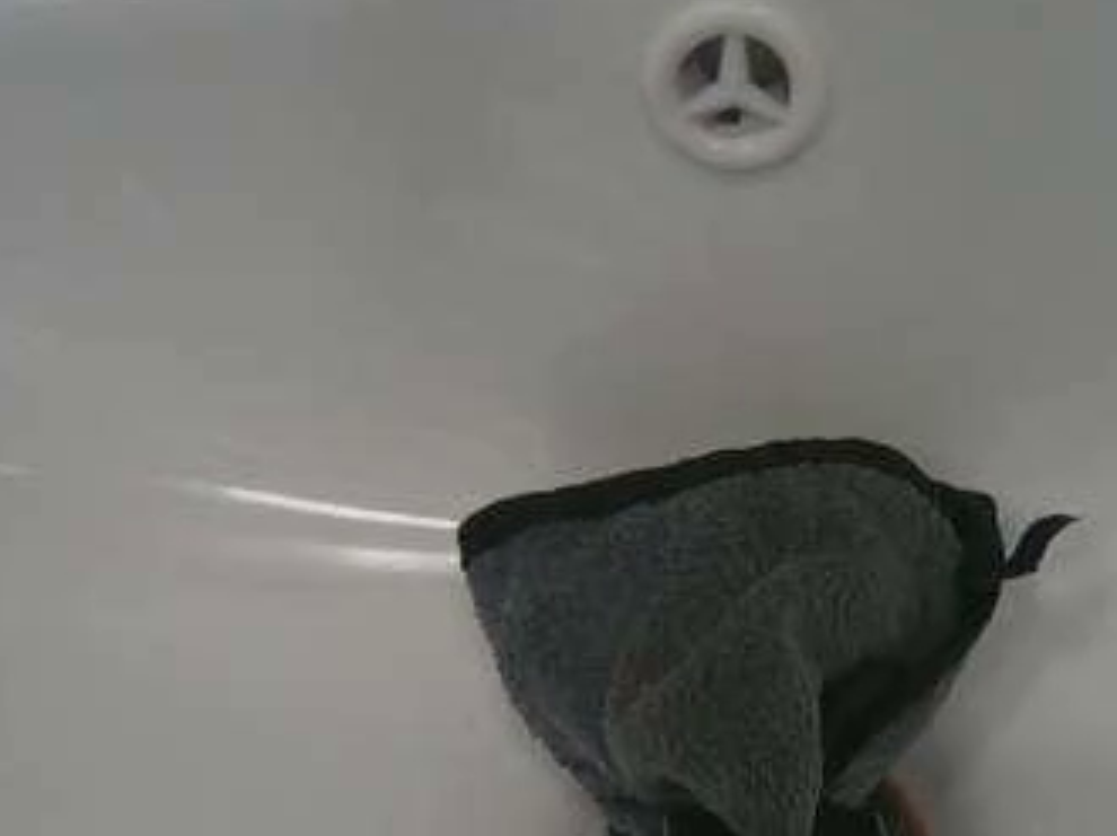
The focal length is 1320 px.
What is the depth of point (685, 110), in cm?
20.7
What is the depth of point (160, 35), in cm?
21.2
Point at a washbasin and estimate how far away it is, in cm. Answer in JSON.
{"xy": [170, 194], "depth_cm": 22.9}
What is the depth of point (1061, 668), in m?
0.239
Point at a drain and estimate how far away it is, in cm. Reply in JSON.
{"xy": [736, 96], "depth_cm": 20.4}
